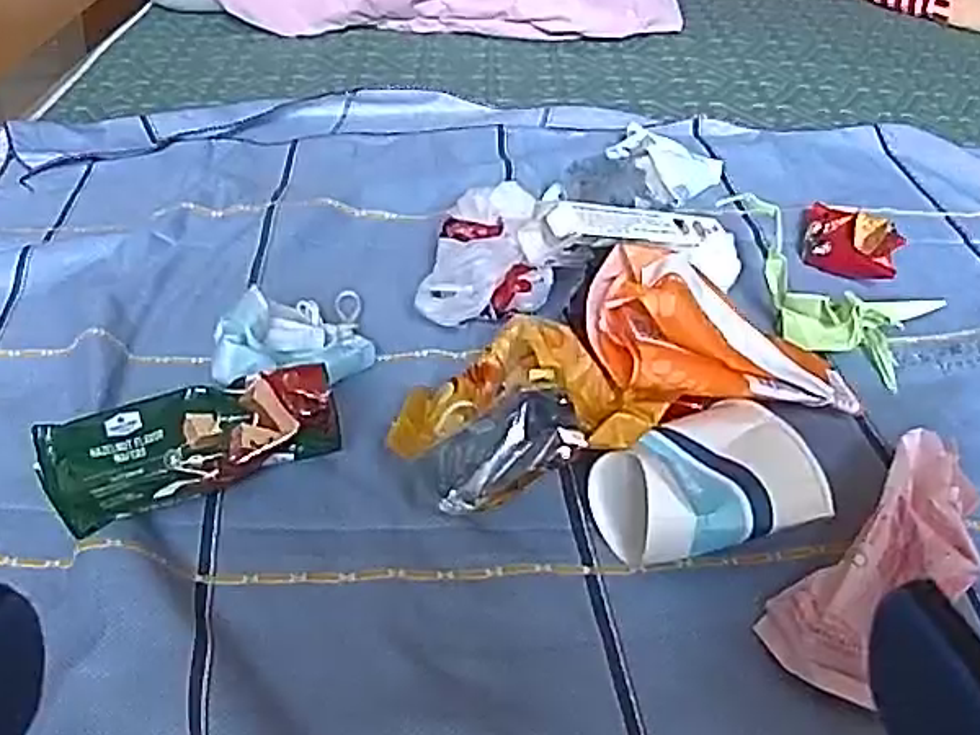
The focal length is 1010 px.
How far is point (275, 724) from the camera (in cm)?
34.8
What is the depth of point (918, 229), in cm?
66.6
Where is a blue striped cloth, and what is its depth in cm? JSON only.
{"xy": [330, 699], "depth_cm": 35.9}
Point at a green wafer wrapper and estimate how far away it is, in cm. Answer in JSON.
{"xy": [183, 463], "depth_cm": 43.6}
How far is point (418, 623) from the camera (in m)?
0.393
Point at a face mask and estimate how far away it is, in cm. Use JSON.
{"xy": [289, 332], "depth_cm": 51.3}
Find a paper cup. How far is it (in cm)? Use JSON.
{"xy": [706, 507], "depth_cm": 39.6}
